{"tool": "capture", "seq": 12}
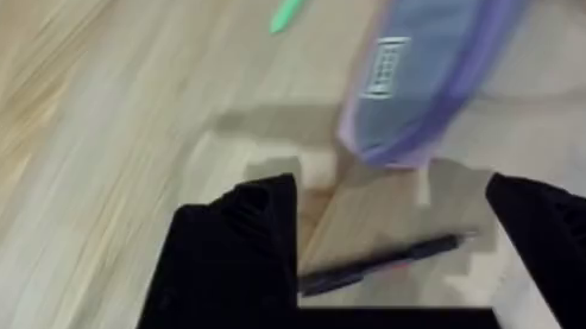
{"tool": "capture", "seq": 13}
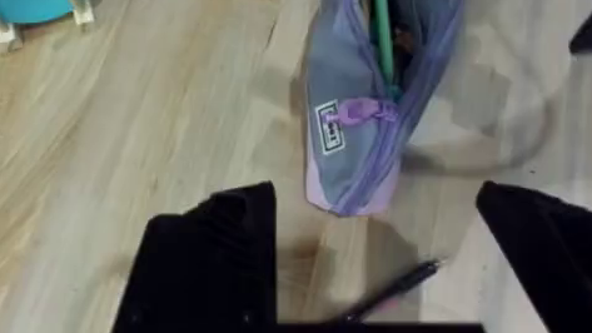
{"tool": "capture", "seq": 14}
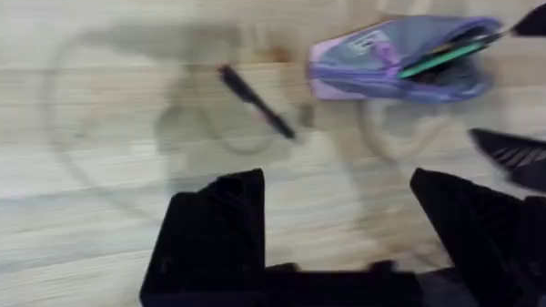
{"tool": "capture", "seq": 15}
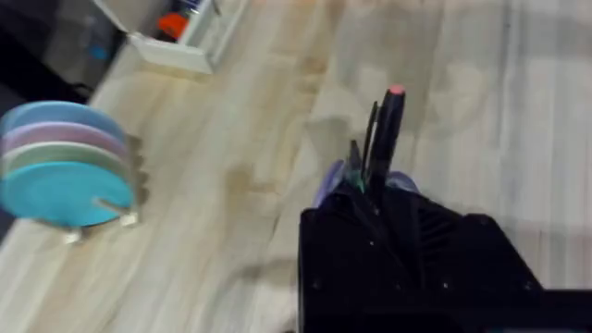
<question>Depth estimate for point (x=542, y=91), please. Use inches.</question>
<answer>about 16 in</answer>
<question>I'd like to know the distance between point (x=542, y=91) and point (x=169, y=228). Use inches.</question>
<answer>about 19 in</answer>
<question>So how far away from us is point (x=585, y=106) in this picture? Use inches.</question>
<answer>about 16 in</answer>
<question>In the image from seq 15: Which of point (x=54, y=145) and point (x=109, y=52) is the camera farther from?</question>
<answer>point (x=109, y=52)</answer>
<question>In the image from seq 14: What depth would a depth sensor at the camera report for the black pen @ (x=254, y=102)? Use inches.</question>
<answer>about 16 in</answer>
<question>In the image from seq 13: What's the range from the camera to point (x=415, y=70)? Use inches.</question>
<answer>about 13 in</answer>
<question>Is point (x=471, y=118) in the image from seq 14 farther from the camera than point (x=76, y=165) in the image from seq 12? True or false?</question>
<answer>true</answer>
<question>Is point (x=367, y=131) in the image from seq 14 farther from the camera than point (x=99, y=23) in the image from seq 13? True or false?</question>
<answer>true</answer>
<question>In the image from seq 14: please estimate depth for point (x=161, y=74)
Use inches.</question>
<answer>about 15 in</answer>
